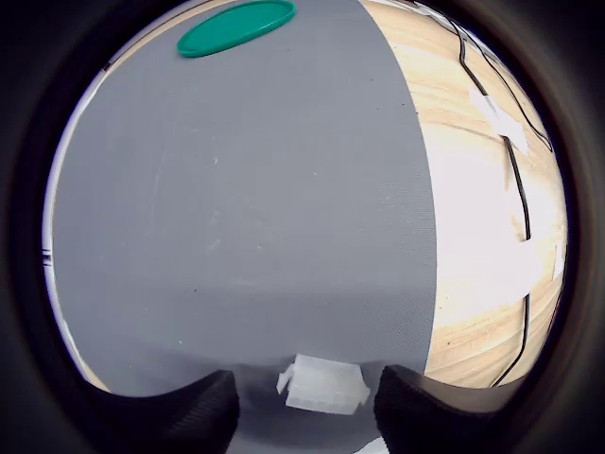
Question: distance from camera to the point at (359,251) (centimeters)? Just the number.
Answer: 9.0

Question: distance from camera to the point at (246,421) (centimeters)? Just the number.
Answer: 8.8

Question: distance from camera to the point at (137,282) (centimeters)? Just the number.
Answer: 9.6

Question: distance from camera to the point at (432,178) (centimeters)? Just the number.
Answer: 9.0

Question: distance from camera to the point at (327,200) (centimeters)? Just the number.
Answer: 9.2

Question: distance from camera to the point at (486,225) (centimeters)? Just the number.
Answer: 8.6

